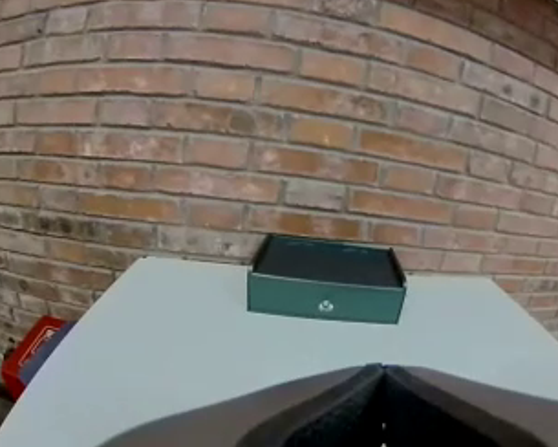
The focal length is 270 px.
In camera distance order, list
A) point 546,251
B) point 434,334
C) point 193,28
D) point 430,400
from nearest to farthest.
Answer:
point 430,400 → point 434,334 → point 193,28 → point 546,251

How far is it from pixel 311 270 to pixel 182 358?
0.222 metres

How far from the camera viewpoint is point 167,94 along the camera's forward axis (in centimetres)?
49.2

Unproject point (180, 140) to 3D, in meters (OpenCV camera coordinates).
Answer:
(-0.183, -0.148, 0.516)

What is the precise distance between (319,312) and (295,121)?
1.070 feet

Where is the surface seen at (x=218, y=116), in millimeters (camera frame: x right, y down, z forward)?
(-112, -186, 495)

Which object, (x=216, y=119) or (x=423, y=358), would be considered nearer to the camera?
(x=423, y=358)

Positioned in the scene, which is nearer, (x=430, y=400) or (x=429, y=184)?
(x=430, y=400)

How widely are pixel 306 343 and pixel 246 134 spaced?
1.184ft

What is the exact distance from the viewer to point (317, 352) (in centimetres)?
36.1

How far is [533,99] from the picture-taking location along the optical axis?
401 millimetres

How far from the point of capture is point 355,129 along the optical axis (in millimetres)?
476

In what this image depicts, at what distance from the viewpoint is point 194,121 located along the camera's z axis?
0.503 metres

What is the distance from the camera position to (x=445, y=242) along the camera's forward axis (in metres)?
0.531

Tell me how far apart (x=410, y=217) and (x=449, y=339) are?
0.259 metres

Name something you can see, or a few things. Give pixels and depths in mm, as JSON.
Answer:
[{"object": "brick wall", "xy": [255, 70], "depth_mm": 465}]

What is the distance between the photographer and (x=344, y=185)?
0.512m

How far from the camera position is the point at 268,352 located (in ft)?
1.196
